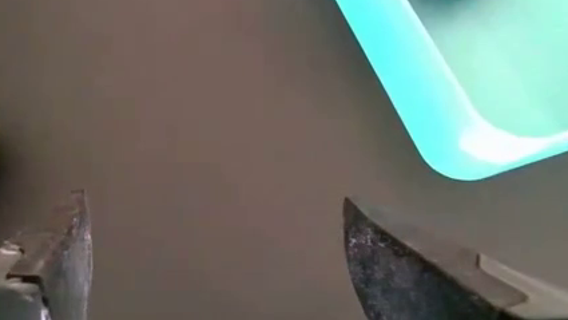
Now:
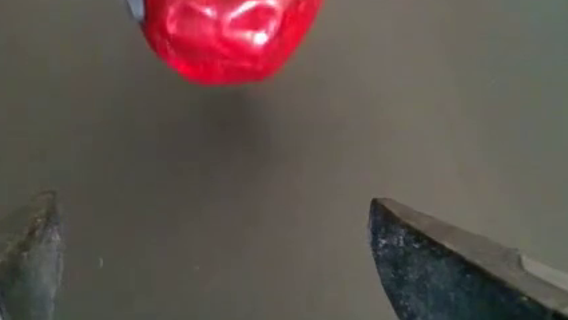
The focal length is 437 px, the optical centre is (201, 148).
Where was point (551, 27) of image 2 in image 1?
[259, 43]
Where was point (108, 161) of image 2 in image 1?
out of view
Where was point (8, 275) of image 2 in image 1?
on the gripper
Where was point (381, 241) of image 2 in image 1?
on the gripper
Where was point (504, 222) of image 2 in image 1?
[192, 248]
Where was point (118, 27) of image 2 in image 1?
out of view
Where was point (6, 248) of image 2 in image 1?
on the gripper
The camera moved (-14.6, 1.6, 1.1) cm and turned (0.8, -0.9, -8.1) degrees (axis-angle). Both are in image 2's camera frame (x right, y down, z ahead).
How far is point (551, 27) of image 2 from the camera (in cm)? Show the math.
Match in image 1: (259, 43)
Lens distortion: small
Corrected for the turn = (259, 43) rotated by (-0.8, 0.9, 8.1) degrees = (280, 59)
Parallax in x = 280 - 551 = -271 px
Pixels from centre = 280 - 201 = 79 px
Depth = (focal length * move right - pixels from centre * move ahead) / parallax = (437 * (-14.6) - 79 * 1.1) / (-271) = (-6380.2 - 86.9) / (-271) = -6467.1 / (-271) = 23.9 cm
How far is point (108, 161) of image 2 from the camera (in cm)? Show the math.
Match in image 1: out of view, so can't triangulate
Estimated depth: about 23.7 cm
